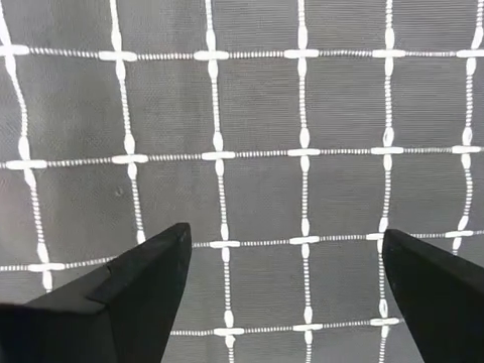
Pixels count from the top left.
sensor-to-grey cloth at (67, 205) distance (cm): 11.0
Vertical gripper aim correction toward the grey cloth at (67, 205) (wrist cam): up
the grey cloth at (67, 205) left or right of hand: left
